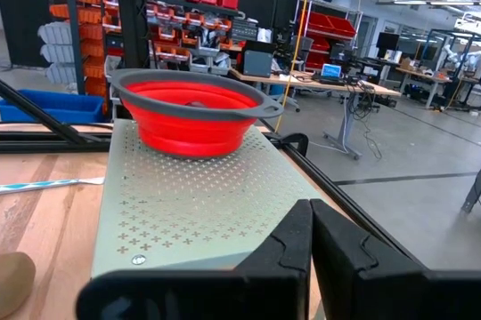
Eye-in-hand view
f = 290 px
Question: Measure how far the brown-green oval fruit is from the gripper's fingertips.
(A) 0.372 m (B) 0.746 m
Answer: (A)

